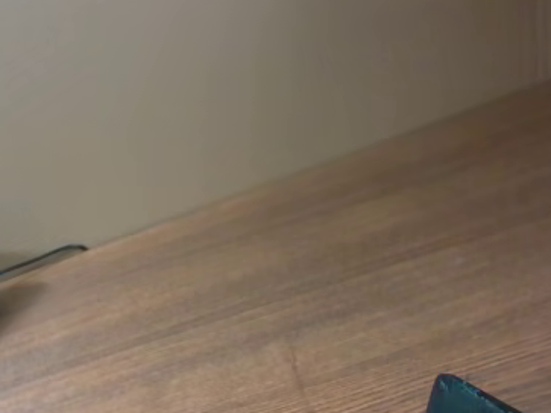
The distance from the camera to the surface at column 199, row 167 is 612 mm.
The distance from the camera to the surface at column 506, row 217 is 451 mm.
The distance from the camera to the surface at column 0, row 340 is 474 mm.
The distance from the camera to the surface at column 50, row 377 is 403 mm.
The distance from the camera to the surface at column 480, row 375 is 313 mm.
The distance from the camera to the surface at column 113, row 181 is 589 mm.
